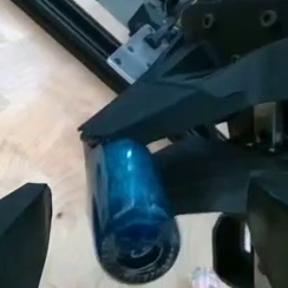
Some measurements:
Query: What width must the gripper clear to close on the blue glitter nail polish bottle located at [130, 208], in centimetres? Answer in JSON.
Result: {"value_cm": 1.9}
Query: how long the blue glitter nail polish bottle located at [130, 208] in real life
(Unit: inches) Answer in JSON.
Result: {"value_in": 1.4}
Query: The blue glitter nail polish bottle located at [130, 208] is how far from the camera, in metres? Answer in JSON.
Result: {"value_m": 0.084}
